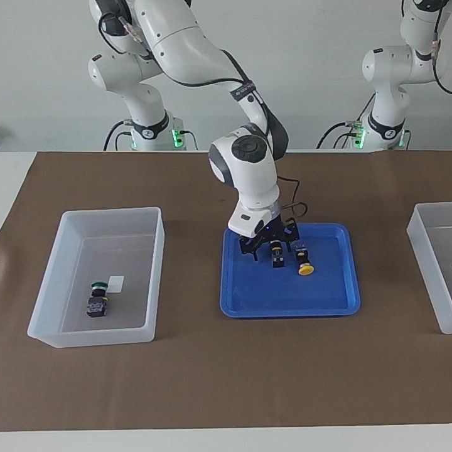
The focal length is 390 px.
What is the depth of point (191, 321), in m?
0.908
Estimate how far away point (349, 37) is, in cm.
159.5
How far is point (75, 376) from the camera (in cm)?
82.9
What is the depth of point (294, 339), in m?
0.888
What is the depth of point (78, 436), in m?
0.766
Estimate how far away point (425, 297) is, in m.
0.954
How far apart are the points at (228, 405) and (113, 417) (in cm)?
23.1
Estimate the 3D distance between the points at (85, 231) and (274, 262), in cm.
52.2
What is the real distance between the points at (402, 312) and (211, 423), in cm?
50.3
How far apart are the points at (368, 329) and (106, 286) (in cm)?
64.1
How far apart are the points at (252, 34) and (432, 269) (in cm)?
118.9
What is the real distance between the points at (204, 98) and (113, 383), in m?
1.359
